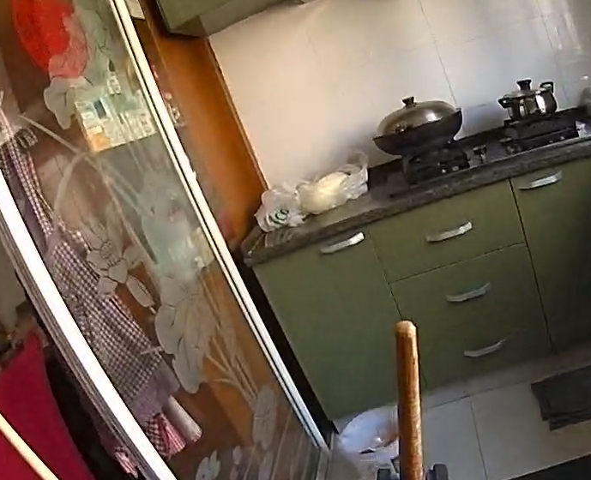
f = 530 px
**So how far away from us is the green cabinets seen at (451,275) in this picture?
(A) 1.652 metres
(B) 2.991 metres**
(A)

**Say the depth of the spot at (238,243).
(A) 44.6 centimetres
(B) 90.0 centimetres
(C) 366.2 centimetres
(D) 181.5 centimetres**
(D)

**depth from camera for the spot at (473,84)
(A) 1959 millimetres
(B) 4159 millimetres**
(A)

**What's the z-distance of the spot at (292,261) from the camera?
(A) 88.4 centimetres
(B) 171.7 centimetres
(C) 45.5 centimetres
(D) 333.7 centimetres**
(B)

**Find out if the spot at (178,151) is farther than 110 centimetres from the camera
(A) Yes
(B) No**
(A)

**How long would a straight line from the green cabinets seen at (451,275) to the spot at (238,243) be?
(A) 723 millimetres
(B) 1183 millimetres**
(A)

